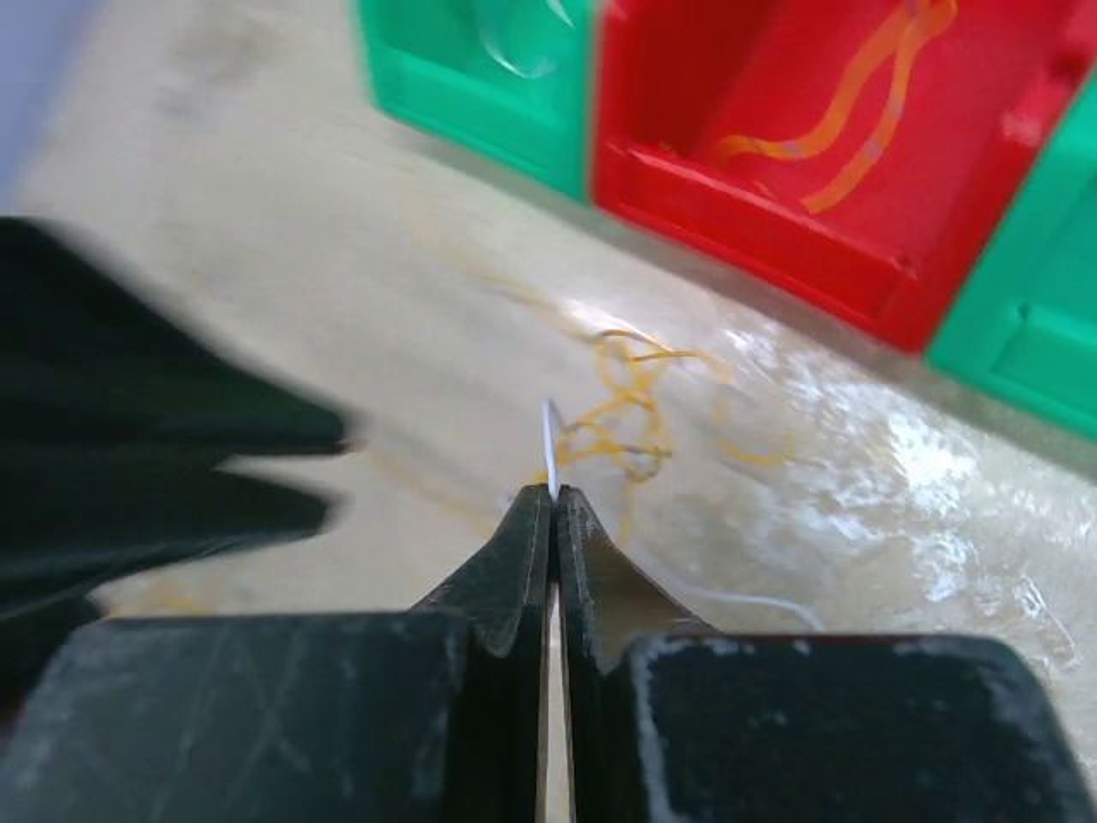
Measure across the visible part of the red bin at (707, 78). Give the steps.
Physical size: about 12.4 cm
Opposite edges: (593, 175), (1024, 175)
Apparent size = 1024 - 593 = 431 px
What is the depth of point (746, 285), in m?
0.24
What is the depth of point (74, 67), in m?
0.45
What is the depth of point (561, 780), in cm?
10.4
